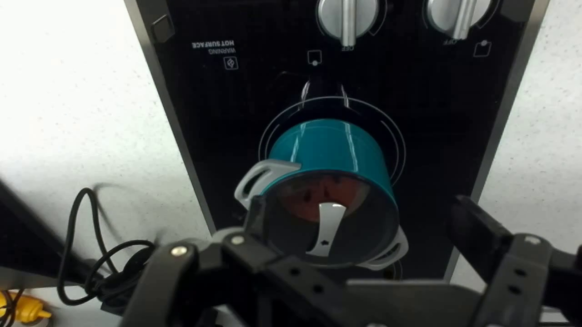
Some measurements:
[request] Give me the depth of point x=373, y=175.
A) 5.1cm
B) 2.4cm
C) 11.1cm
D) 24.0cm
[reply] D) 24.0cm
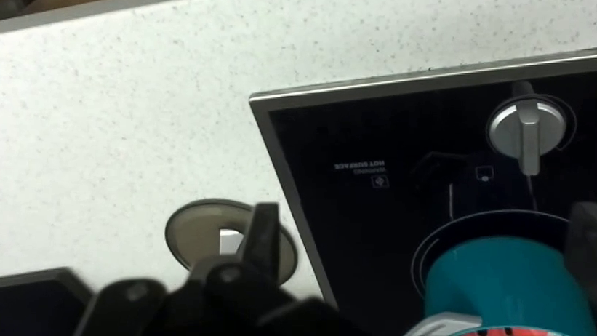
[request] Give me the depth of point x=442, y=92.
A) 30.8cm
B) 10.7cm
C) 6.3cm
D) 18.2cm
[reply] A) 30.8cm
